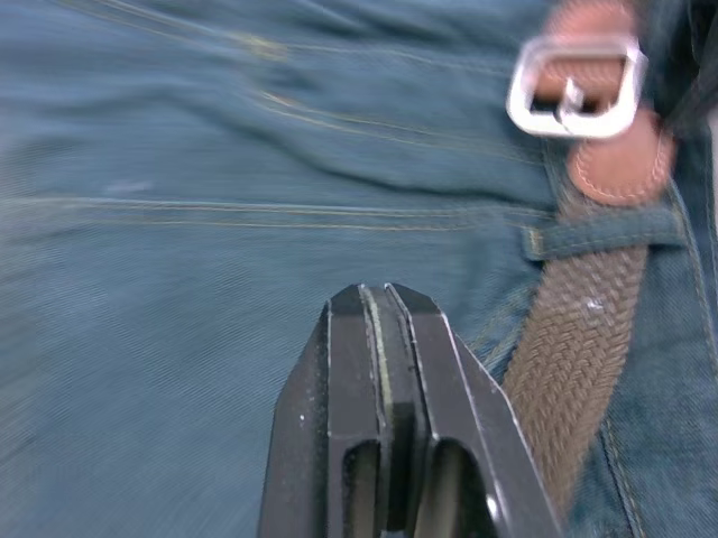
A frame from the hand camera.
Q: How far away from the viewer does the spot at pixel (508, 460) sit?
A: Approx. 0.056 m
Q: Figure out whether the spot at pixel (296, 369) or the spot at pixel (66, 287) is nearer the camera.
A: The spot at pixel (296, 369)
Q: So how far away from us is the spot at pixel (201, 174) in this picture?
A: Approx. 0.187 m
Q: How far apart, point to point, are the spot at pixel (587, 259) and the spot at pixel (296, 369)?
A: Approx. 0.126 m
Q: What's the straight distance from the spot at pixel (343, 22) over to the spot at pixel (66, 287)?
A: Approx. 0.167 m
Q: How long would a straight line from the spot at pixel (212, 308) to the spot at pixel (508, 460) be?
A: Approx. 0.136 m
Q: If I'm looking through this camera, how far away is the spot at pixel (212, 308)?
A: Approx. 0.170 m
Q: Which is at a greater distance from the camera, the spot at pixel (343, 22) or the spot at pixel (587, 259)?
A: The spot at pixel (343, 22)
